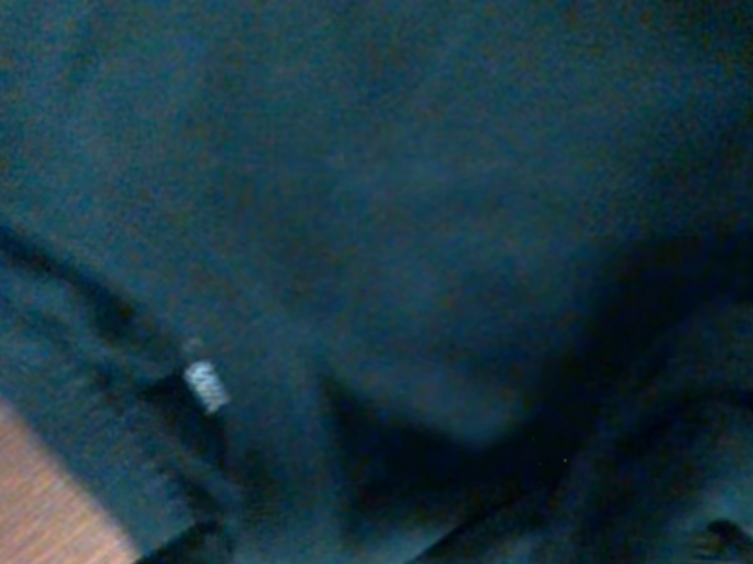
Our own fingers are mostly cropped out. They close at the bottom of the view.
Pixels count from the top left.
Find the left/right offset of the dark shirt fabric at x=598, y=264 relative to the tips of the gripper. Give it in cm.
2.7 centimetres to the right
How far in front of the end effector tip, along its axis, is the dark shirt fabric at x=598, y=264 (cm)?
approx. 4.3 centimetres
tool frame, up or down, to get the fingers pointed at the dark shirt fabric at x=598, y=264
up
